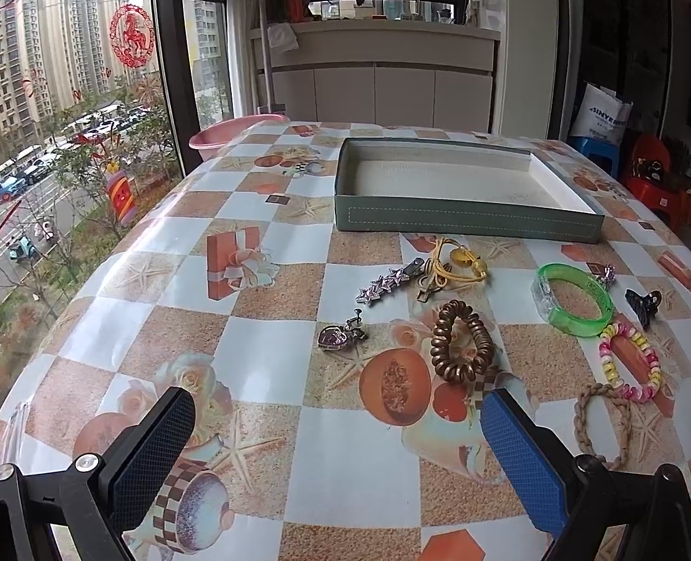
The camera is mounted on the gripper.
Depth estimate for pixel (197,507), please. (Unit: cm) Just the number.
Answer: 12.8
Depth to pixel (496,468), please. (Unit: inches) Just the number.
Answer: 5.6
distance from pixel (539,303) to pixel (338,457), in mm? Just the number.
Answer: 184
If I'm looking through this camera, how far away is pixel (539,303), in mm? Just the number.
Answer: 231
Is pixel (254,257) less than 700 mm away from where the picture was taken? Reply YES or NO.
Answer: YES.
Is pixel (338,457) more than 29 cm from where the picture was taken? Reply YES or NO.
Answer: NO.
